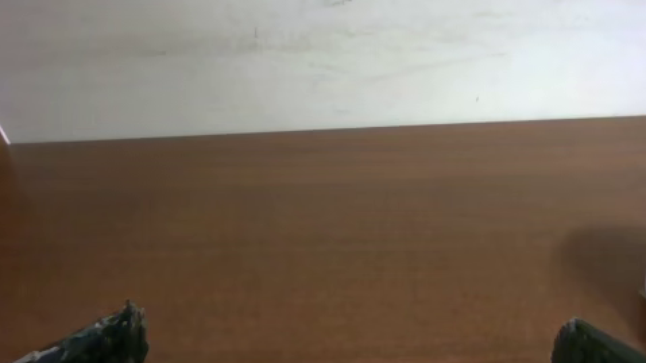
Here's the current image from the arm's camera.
Relative to the camera, the pale wall at [329, 22] sits at a depth of 0.561 m.
The camera is separated from pixel [573, 243] by 0.362 m.
Depth-wise, of pixel [38, 124] and pixel [511, 123], the nearer is pixel [511, 123].
Looking at pixel [108, 111] and pixel [10, 288], what sits nearer the lens is pixel [10, 288].
